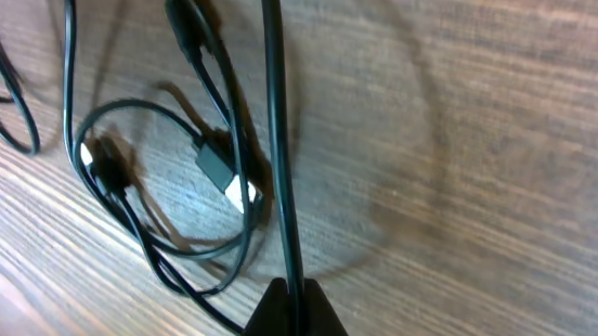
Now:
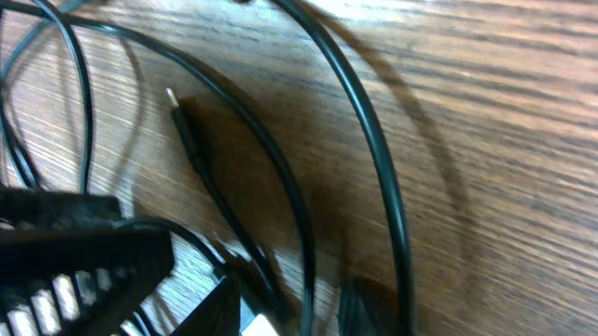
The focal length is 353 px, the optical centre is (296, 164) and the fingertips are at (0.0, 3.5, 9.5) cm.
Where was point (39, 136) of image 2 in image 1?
[22, 46]
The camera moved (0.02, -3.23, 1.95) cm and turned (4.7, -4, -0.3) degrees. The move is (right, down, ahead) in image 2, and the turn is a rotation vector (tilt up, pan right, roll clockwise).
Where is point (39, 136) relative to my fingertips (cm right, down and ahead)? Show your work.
In image 1: (22, 46)
Lens distortion: small
Corrected for the turn = (22, 46) rotated by (-4.7, 4, 0.3) degrees = (66, 81)
Disparity in y = 81 − 136 = -55 px
Pixels from centre = 81 − 164 = -83 px
Depth = (focal length × move down − pixels from centre × move ahead) ÷ disparity = (353 × (-3.23) − (-83) × 1.95) ÷ (-55) = (-1140.19 − (-161.85)) ÷ (-55) = -978.34 ÷ (-55) = 17.8 cm
Right of the camera ≈ -13.2 cm
Down from the camera ≈ -1.5 cm
Offset = (right, down, depth) − fingertips = (-13.2, -1.5, 17.8) − (0.0, 3.5, 9.5) = (-13.2, -5.0, 8.3) cm
If I closed now, would that point be between the fingertips? no
